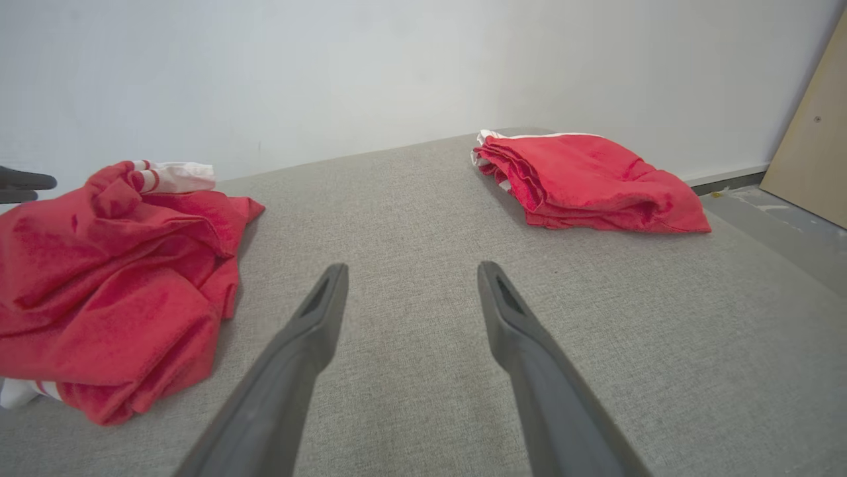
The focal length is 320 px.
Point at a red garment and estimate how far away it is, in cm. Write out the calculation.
Pixel: (119, 267)
Edges: (73, 406), (143, 177)
Apparent size = √((143 − 73)² + (406 − 177)²) = 239 px
True size ≈ 14.5 cm
Depth = focal length × true size / apparent size = 320 × 14.5 / 239 = 19.4 cm
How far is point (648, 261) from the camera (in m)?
0.232
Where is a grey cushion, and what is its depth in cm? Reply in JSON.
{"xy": [695, 326], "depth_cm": 19.2}
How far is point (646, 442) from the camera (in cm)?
15.2
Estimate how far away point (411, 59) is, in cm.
55.8
